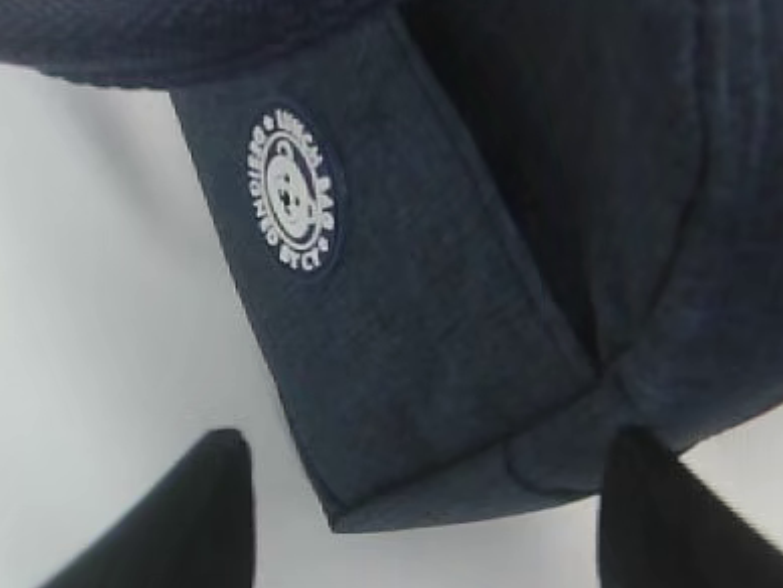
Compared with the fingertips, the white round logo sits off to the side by 0.028 metres left.
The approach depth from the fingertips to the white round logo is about 0.096 metres.
